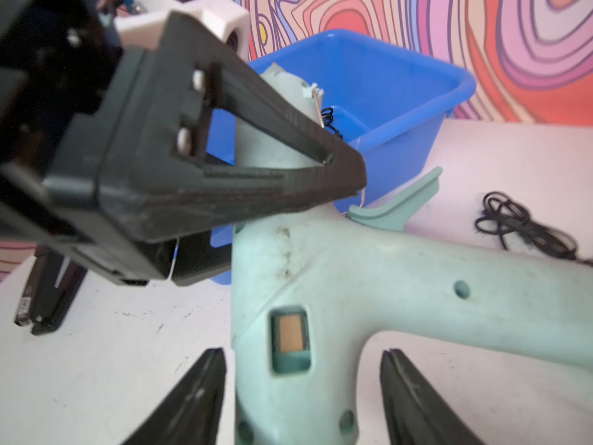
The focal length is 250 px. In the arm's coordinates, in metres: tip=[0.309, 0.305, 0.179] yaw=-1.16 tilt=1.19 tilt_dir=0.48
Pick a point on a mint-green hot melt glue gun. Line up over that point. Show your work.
Mint-green hot melt glue gun: pixel (348, 270)
Where the gripper would land: (309, 364)
Offset right in the image ≈ 0.018 m
Offset up in the image ≈ 0.019 m
Image right, in the arm's axes = (cos(yaw), sin(yaw)) = (cos(-1.16), sin(-1.16)) = (0.399, -0.917)
Image up, in the arm's axes = (-sin(yaw), cos(yaw)) = (0.917, 0.399)
Move = offset right × image right + offset up × image up = 0.018 × (0.399, -0.917) + 0.019 × (0.917, 0.399) = (0.025, -0.009) m
Target = tip + move = (0.309, 0.305) + (0.025, -0.009) = (0.334, 0.296) m
Distance to move = √(0.025² + (-0.009)²) = 0.027 m
Lined up before moving (within 0.02 m)? 0.027 ≥ 0.02, so no
